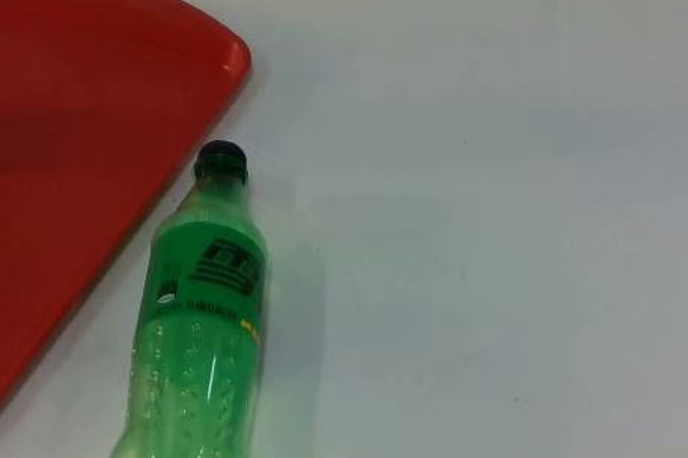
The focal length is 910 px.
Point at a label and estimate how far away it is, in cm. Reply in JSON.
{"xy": [207, 268], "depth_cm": 44.9}
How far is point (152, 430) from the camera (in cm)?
40.6
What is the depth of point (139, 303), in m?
0.514
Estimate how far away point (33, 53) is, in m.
0.667
